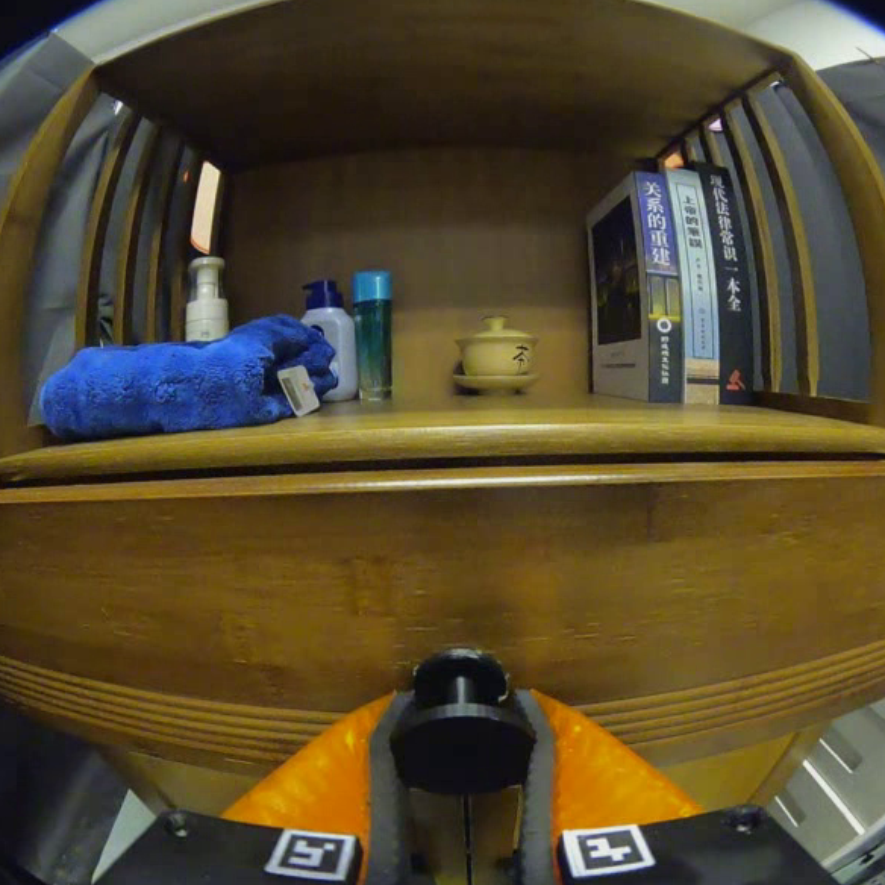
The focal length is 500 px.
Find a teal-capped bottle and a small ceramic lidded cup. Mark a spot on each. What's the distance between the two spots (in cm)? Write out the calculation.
Teal-capped bottle: at (373, 332), depth ≈ 46.5 cm
Small ceramic lidded cup: at (496, 353), depth ≈ 46.6 cm
Gap in the image plane ≈ 12.6 cm
Depth gap = 46.6 − 46.5 = 0.1 cm
Straight-line distance = √(gap in the image plane² + depth gap²) = √(12.6² + 0.1²) = 12.6 cm
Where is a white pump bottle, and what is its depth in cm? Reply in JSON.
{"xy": [208, 300], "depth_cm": 42.2}
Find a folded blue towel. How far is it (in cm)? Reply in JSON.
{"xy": [181, 384], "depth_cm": 23.0}
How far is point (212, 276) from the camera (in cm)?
42.1
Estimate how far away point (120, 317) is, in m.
0.313
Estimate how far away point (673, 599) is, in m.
0.154
